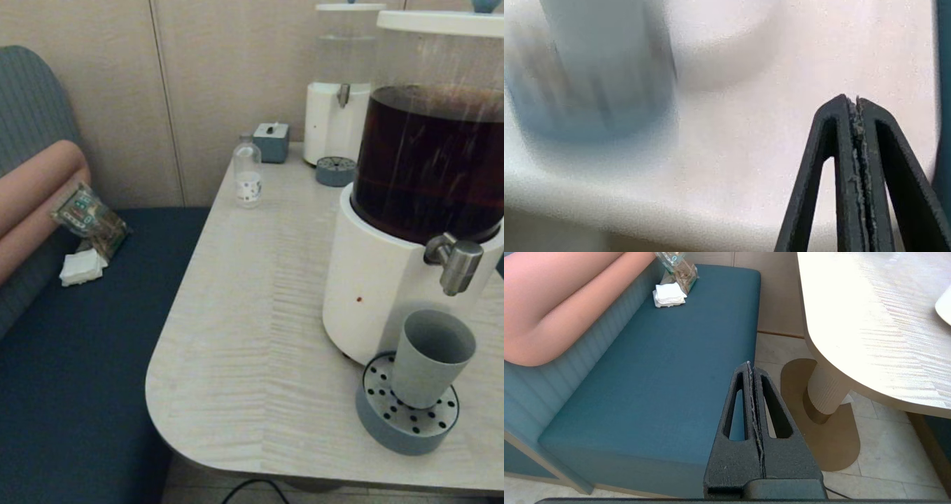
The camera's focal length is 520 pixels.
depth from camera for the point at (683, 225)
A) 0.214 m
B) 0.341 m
B
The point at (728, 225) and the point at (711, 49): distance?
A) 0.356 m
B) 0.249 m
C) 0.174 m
C
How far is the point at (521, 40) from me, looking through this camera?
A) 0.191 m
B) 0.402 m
B
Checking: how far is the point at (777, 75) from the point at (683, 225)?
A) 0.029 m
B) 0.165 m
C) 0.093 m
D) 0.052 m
B
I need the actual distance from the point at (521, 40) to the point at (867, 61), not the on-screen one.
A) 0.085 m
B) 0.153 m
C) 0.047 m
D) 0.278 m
D
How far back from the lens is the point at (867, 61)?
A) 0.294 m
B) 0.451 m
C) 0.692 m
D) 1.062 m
B
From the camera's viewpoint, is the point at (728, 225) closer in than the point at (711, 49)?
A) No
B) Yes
B
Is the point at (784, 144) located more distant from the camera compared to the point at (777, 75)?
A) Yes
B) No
B
